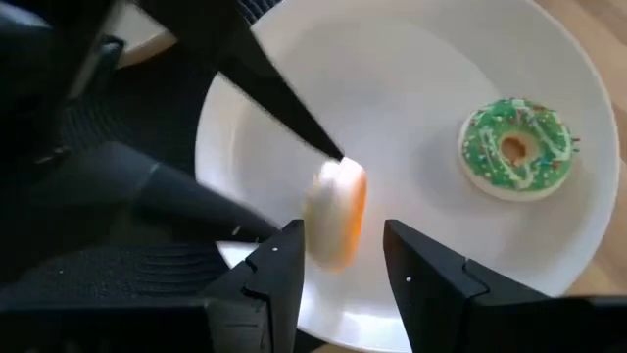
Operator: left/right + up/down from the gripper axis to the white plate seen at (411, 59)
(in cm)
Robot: right: 4.3 cm, up: 5.6 cm
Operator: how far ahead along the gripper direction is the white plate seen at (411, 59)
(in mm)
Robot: 98 mm
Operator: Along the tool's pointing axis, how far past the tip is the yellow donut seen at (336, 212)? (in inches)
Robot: 0.5 in
